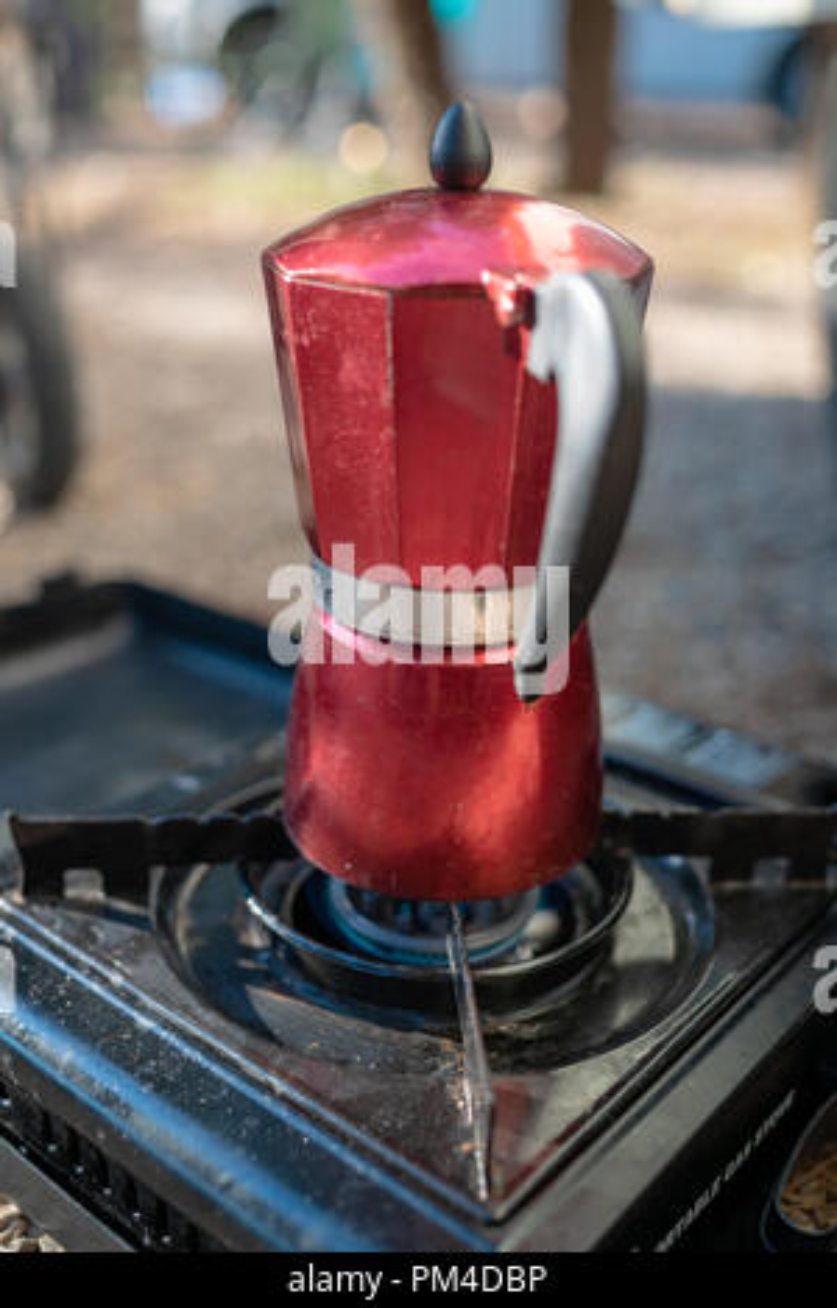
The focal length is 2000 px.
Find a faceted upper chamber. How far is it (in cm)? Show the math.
Location: (425, 375)
Edge pixels: (397, 564), (450, 193)
Apparent size = sqrt((450 - 397)^2 + (564 - 193)^2) = 375 px
Actual size: about 10.6 cm
Distance from the camera = focal length * actual size / apparent size = 2000 * 10.6 / 375 = 56.5 cm
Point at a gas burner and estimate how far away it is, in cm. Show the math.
Location: (419, 938)
Edge pixels: (269, 935), (609, 944)
Apparent size = sqrt((609 - 269)^2 + (944 - 935)^2) = 340 px
Actual size: about 10.9 cm
Distance from the camera = focal length * actual size / apparent size = 2000 * 10.9 / 340 = 64.1 cm
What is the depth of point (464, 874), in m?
0.61
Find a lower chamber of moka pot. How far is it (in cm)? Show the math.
Location: (439, 768)
Edge pixels: (288, 737), (601, 801)
Apparent size = sqrt((601 - 288)^2 + (801 - 737)^2) = 319 px
Actual size: about 9.7 cm
Distance from the camera = focal length * actual size / apparent size = 2000 * 9.7 / 319 = 60.8 cm
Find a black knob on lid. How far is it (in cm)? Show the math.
Location: (461, 149)
Edge pixels: (458, 188), (461, 101)
Apparent size = sqrt((461 - 458)^2 + (188 - 101)^2) = 87 px
Actual size: about 2.5 cm
Distance from the camera = focal length * actual size / apparent size = 2000 * 2.5 / 87 = 57.5 cm
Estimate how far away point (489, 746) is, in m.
0.60
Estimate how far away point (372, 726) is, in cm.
60.4
